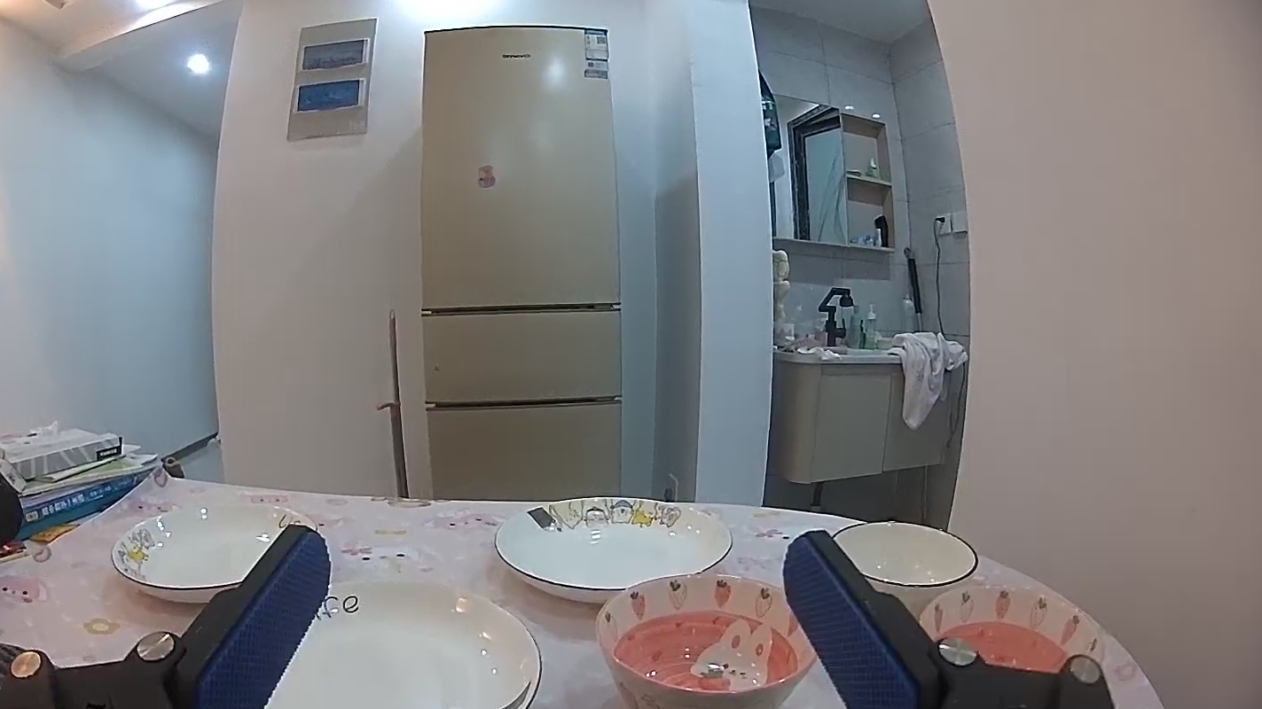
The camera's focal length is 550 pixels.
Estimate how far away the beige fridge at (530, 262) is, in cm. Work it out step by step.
Real size ~ 50.8 cm
Edges: (422, 264), (617, 262)
Size in the image = sqrt((617 - 422)**2 + (264 - 262)**2) = 195 px
Depth = focal length * real size / size in the image = 550 * 50.8 / 195 = 143.3 cm
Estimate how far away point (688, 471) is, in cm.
164.8
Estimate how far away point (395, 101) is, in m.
1.77
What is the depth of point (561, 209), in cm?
137.7
